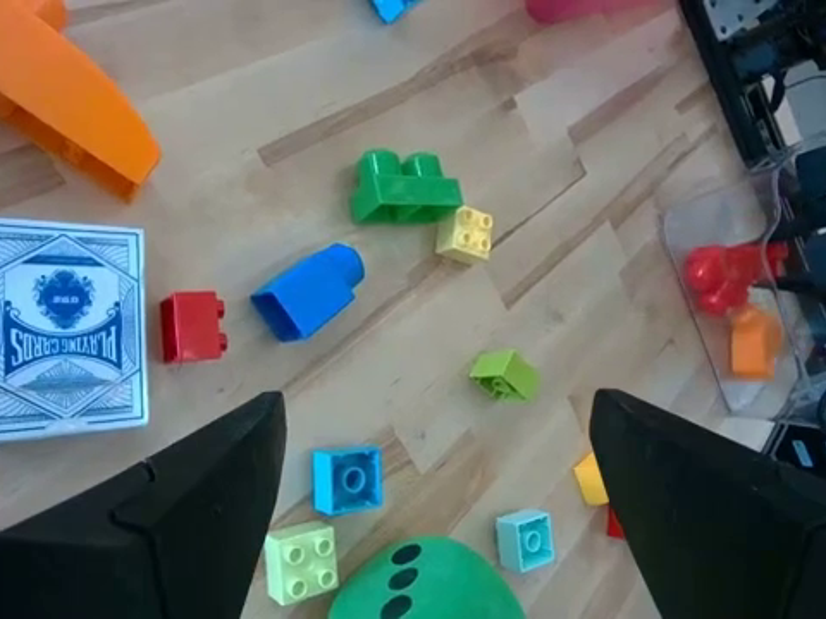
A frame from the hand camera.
Switching this landscape shot to portrait by rotating it 90 degrees to the right, is the blue brick at (345,466) above or below the green brick at (501,372)? Answer: Above
Rotate this image 180 degrees: would the blue brick at (345,466) then appear higher than the green brick at (501,372)? Answer: Yes
If this scene were split into depth-ordered layers for compositing, would the layer for the green brick at (501,372) sit above the layer for the playing card at (57,272)? Answer: No
Would the camera flash's light be stronger by the time it reached the playing card at (57,272) than at the green brick at (501,372)? Answer: Yes
Would moving the blue brick at (345,466) leftward in the camera view bring it horizontally closer to the green brick at (501,372)? Answer: No
If you read the image row by row starting at the top edge, which of the blue brick at (345,466) or the green brick at (501,372) comes up first? Answer: The green brick
